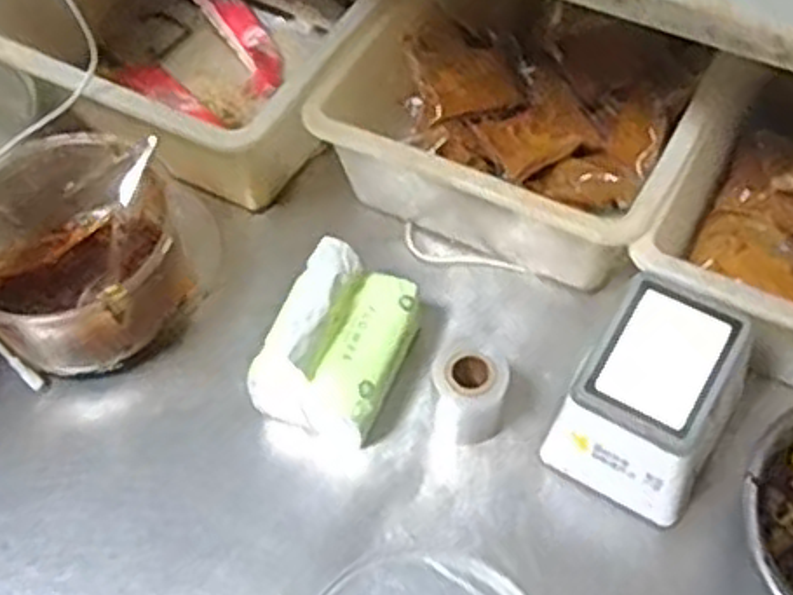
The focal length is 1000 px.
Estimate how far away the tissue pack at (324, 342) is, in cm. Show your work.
Endpoints: (353, 249), (269, 419)
Physical size ≈ 13.7 cm
Apparent size = √((353 - 269)² + (419 - 249)²) = 190 px
Depth = focal length · physical size / apparent size = 1000 · 13.7 / 190 = 72.1 cm
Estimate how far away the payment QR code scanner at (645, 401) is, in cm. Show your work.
Endpoints: (701, 300), (603, 498)
Physical size ≈ 14.9 cm
Apparent size = √((701 - 603)² + (498 - 300)²) = 221 px
Depth = focal length · physical size / apparent size = 1000 · 14.9 / 221 = 67.4 cm
